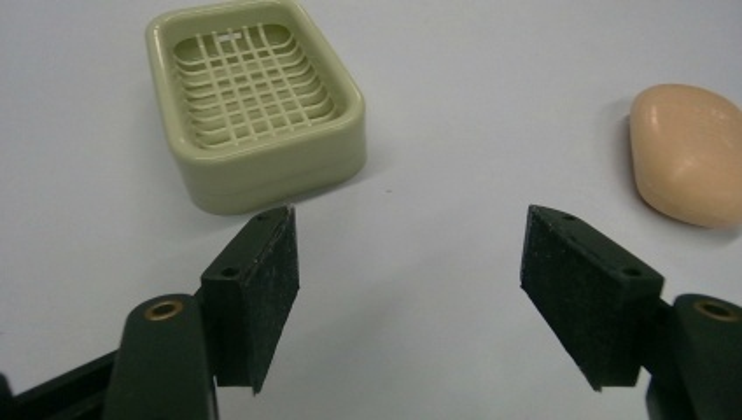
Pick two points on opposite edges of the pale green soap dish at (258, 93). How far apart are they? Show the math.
Physical size ≈ 8.2 cm
Edges: (165, 122), (350, 78)
Apparent size = √((350 − 165)² + (122 − 78)²) = 190 px
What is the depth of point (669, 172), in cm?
17.1
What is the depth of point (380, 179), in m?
0.184
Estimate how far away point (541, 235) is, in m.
0.091
